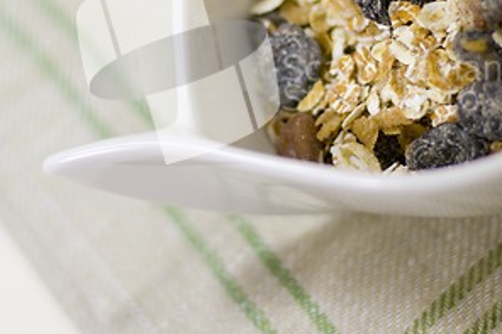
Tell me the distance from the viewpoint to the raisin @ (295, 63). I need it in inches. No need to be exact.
That's 9 inches.
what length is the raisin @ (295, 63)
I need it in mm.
That's around 12 millimetres.
